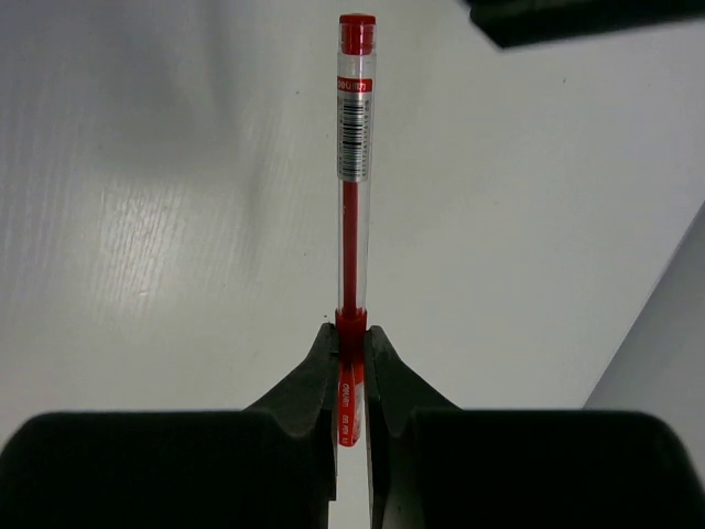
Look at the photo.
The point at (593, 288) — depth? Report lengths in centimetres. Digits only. 44.8
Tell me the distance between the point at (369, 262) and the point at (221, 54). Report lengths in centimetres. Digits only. 15.3
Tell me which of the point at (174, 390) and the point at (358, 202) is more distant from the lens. point at (174, 390)
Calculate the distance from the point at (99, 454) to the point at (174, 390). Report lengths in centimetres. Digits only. 26.8
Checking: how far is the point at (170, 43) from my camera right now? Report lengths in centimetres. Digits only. 19.2
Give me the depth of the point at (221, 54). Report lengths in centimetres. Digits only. 20.3
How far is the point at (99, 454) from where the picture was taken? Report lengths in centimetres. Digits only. 3.1
